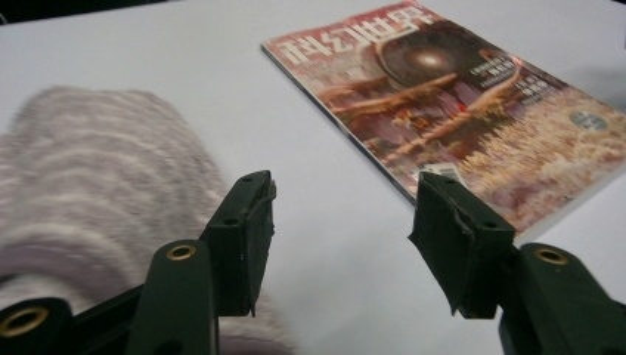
The distance between the lens and the cloth @ [95, 184] is 11.1 cm.
In terms of distance to the camera, between pixel [136, 147] and pixel [118, 88] the larger belongs to pixel [118, 88].
The distance between the lens and the magazine @ [456, 111] is 24.7 cm.
The distance between the lens and pixel [437, 216] is 8.6 cm.
The real-world distance between the magazine @ [456, 111] and pixel [136, 147] is approximately 22.1 cm.
In terms of distance to the camera, between pixel [420, 142] and pixel [291, 93] the larger belongs to pixel [291, 93].
Comparing how far pixel [343, 110] and pixel [76, 182] are from the camera, the nearer is pixel [76, 182].
